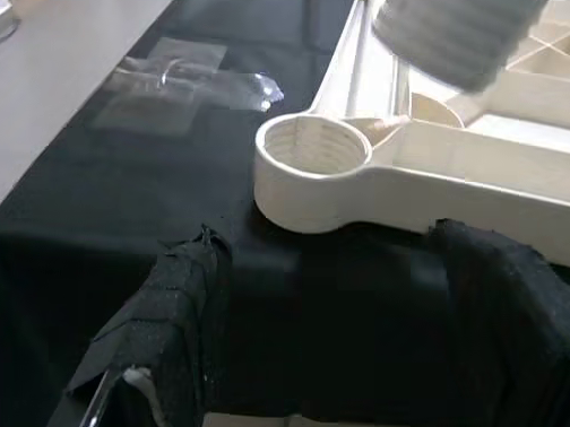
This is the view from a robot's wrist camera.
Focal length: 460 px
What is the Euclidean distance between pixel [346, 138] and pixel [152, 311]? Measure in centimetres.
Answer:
About 15.3 cm
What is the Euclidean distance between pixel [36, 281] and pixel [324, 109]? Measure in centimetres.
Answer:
About 17.0 cm
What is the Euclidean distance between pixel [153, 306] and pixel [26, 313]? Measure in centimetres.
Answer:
About 15.6 cm
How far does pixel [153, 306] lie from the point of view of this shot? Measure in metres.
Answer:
About 0.072 m
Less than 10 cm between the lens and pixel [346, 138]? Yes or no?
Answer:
No
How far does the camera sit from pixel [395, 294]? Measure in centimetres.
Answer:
About 18.1 cm
